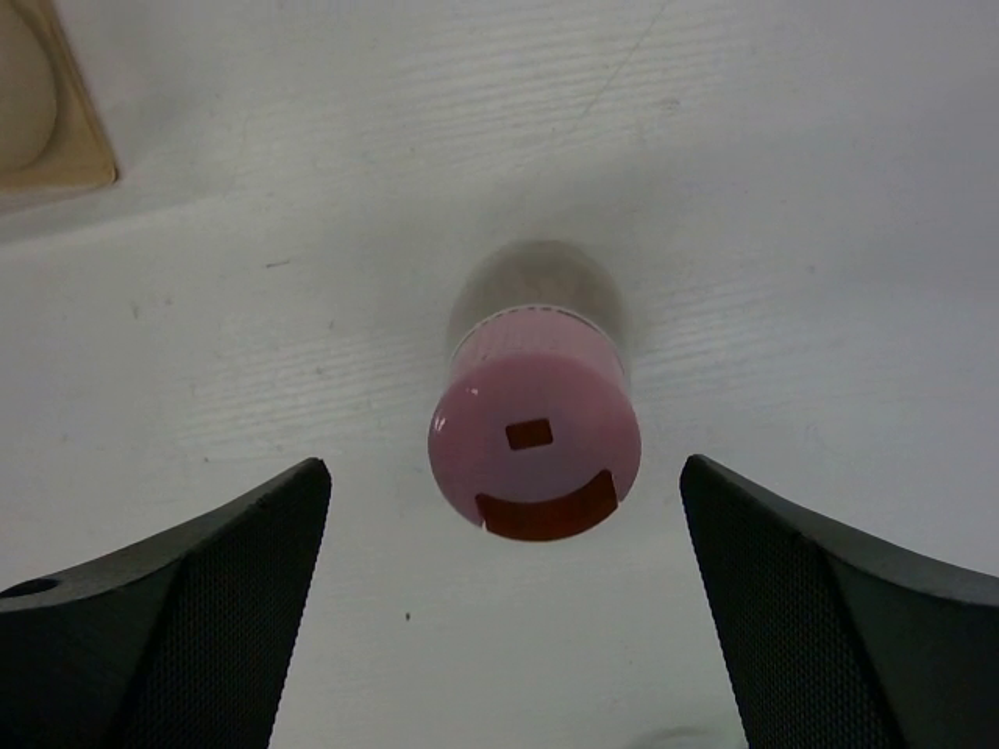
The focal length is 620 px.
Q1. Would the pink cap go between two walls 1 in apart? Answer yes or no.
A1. no

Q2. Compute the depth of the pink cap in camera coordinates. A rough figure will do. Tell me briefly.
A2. Close to 5 in.

